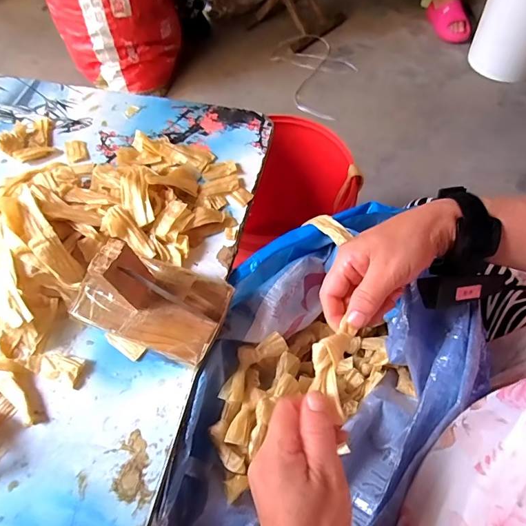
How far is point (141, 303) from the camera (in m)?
0.324
